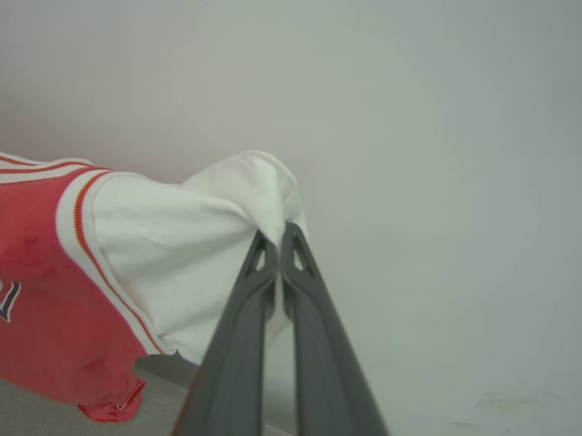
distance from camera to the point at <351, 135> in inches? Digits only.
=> 9
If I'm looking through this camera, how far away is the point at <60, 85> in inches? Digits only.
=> 9
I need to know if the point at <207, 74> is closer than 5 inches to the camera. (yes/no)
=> no
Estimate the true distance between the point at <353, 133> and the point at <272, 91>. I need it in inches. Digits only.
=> 3
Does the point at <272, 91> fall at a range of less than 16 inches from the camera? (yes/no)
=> yes
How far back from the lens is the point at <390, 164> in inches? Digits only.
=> 9
